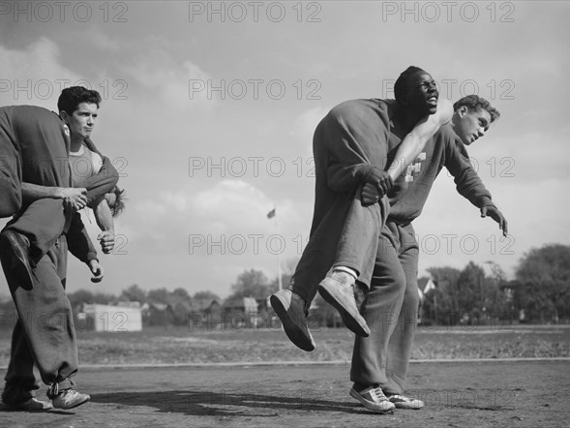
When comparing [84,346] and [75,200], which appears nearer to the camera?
[75,200]

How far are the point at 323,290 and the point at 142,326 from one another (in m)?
78.8

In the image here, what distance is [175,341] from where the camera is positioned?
20.5 m

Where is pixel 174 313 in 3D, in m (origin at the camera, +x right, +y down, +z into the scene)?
(-12.93, 11.63, 78.22)

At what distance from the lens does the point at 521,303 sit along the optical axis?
59170mm

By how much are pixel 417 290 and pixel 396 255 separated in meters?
0.33

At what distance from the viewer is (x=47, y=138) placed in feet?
12.3

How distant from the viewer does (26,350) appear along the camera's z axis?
12.9 feet

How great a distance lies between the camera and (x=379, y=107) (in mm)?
3915

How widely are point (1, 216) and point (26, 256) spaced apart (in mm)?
282

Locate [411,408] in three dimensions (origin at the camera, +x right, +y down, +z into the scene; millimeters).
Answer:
(731, 1118, 3847)

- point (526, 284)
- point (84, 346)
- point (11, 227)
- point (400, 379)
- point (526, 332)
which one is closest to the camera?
point (11, 227)

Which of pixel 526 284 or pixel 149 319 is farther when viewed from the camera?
pixel 149 319

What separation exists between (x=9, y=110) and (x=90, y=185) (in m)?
0.63

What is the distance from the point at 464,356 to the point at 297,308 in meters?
6.64

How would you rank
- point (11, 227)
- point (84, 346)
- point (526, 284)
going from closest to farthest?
point (11, 227) < point (84, 346) < point (526, 284)

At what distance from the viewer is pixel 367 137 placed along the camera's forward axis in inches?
145

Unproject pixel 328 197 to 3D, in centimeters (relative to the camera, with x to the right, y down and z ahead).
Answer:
(25, -10, 381)

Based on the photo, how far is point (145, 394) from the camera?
15.8 ft

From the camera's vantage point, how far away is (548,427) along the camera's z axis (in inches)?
122

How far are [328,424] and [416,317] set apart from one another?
1.24m

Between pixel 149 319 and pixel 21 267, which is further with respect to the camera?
pixel 149 319

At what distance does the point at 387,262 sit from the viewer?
3937 mm
